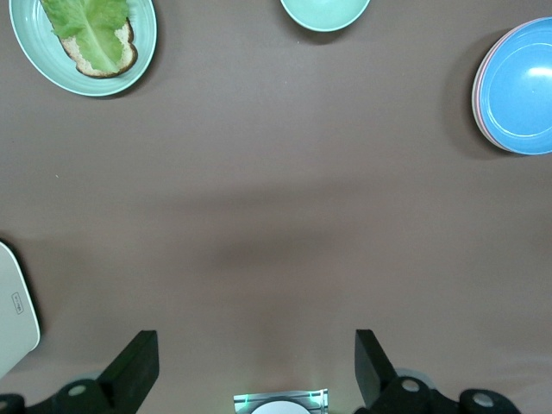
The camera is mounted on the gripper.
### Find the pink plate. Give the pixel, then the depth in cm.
(x=477, y=97), 52.0 centimetres

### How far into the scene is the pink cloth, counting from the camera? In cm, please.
No pink cloth visible

